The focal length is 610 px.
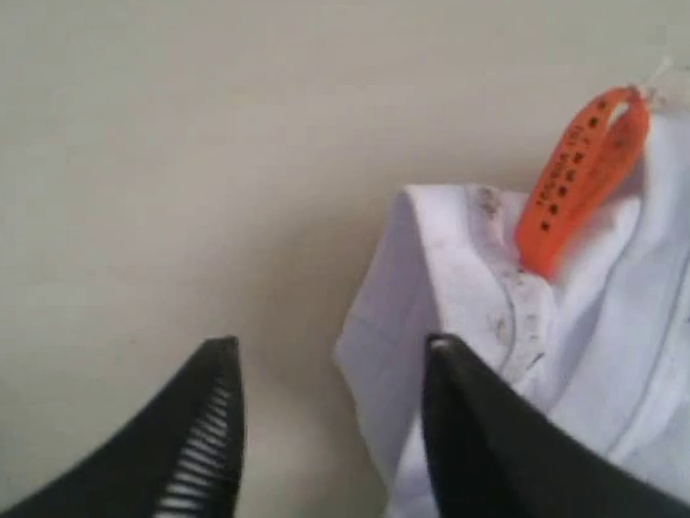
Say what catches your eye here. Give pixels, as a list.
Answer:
- orange collar tag [579, 177]

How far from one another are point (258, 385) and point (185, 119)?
0.095 meters

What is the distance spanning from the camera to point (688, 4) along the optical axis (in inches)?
8.09

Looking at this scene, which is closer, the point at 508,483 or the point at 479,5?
the point at 508,483

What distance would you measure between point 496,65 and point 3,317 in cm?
18.4

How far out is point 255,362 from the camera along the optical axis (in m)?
0.192

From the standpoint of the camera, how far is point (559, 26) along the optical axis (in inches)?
8.18

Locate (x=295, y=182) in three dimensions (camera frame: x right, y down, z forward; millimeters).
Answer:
(-16, -26, 204)

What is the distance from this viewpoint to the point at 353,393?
18.4cm

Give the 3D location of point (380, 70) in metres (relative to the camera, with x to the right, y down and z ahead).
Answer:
(0.012, -0.065, 0.210)

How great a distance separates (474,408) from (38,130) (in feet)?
0.632

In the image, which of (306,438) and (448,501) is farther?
(306,438)

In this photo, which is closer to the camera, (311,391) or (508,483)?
(508,483)

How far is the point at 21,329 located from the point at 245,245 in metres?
0.078

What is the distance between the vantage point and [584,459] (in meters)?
0.077

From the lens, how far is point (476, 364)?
10.3 centimetres

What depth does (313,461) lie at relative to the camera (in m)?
0.184

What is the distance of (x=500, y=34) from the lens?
0.686 ft
